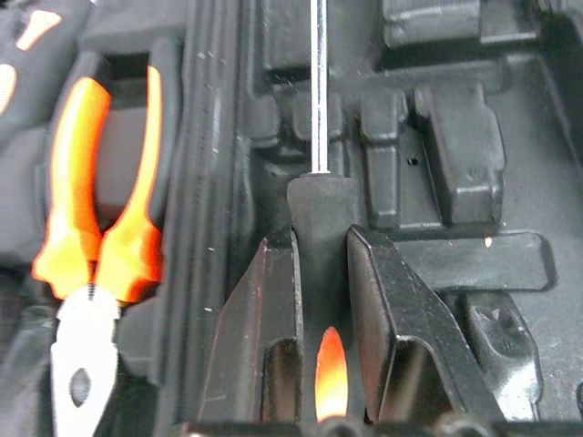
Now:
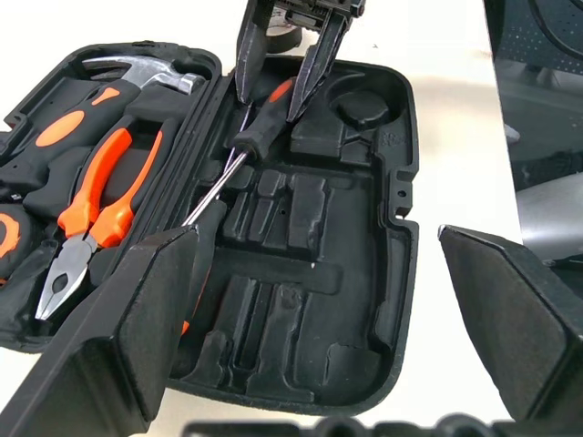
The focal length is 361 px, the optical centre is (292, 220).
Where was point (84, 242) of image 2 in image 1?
[93, 303]
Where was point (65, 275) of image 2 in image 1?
[82, 372]
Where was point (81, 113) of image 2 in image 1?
[8, 69]
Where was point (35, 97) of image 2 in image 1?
out of view
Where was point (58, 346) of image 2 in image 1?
on the gripper
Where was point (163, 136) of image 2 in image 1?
[161, 74]
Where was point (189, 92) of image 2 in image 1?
out of view
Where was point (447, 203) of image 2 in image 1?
out of view
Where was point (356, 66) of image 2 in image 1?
out of view
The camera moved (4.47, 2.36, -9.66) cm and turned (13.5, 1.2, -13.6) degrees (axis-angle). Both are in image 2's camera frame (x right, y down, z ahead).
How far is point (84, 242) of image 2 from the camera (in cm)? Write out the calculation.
Same point in image 1: (93, 303)
Lens distortion: small
Corrected for the turn = (93, 303) rotated by (-13.5, -1.2, 13.6) degrees = (43, 344)
Disparity in y = 344 - 242 = 102 px
Pixels from centre = 344 - 220 = 124 px
Depth = (focal length · move down - pixels from centre · move ahead) / disparity = (361 · 2.36 - 124 · (-9.66)) / 102 = (851.96 - (-1197.84)) / 102 = 2049.8 / 102 = 20.1 cm
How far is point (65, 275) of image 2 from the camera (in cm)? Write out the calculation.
Same point in image 1: (82, 372)
Lens distortion: small
Corrected for the turn = (82, 372) rotated by (-13.5, -1.2, 13.6) degrees = (0, 421)
Disparity in y = 421 - 275 = 146 px
Pixels from centre = 421 - 220 = 201 px
Depth = (focal length · move down - pixels from centre · move ahead) / disparity = (361 · 2.36 - 201 · (-9.66)) / 146 = (851.96 - (-1941.66)) / 146 = 2793.62 / 146 = 19.1 cm
